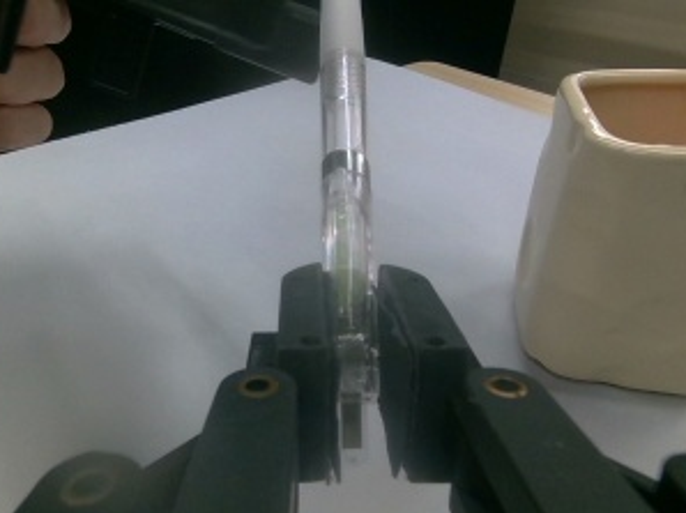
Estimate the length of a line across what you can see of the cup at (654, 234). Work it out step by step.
True span ≈ 12.7 cm
Edges: (654, 70), (654, 389)
Apparent span = 389 - 70 = 319 px
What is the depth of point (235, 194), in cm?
36.0
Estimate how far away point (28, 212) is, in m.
0.358
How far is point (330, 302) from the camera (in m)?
0.088
